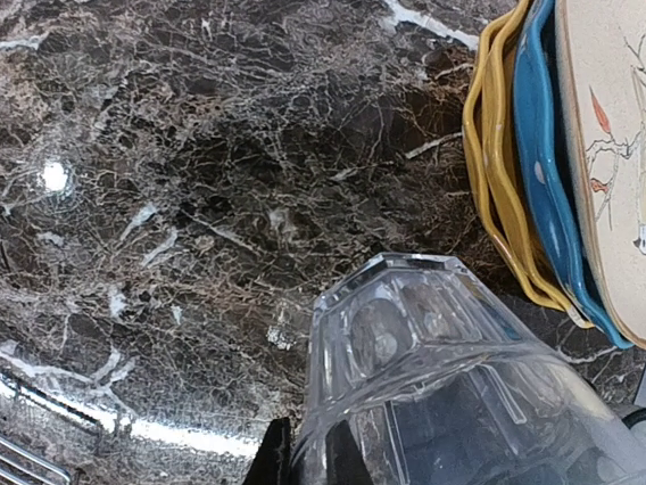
As the crow flies, the surface at (410, 162) to the surface at (438, 138) is 21 mm.
Measured in 3D, the distance from the surface at (247, 153) to the surface at (266, 196) is 22 mm.
Measured from the camera, the surface at (410, 162) is 189 mm away.
Measured from the camera, the surface at (137, 346) is 170 mm away.
The surface at (106, 114) appears at a camera distance of 160 mm.
The estimated depth of the surface at (247, 153) from the camera is 174 mm.
